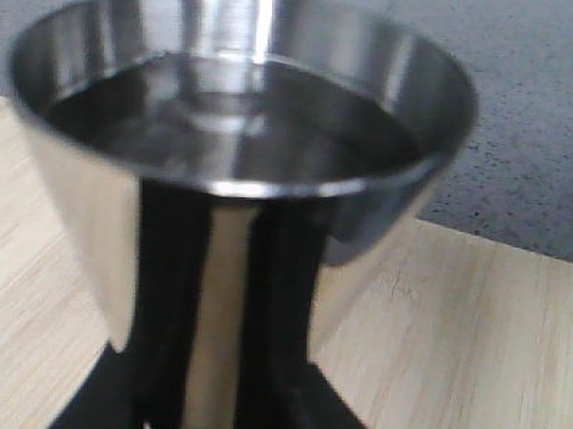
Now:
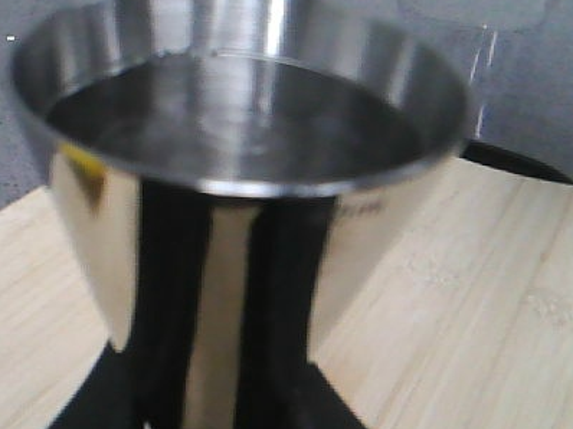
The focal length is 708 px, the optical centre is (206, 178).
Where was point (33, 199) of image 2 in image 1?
out of view
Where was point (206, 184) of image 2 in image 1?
moved
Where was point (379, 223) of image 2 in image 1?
moved
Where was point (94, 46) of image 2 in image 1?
moved
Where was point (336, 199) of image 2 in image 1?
moved
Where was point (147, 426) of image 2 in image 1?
on the gripper
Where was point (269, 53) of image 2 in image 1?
moved
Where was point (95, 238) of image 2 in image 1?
moved
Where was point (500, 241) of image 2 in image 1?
hidden
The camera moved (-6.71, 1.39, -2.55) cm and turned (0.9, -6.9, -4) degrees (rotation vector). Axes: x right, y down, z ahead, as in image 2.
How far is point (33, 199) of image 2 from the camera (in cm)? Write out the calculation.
In image 1: out of view, so can't triangulate
Depth by eye ≈ 28.2 cm
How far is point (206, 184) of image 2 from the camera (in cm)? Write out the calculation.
In image 1: it moved, so can't triangulate
Depth by eye ≈ 5.7 cm
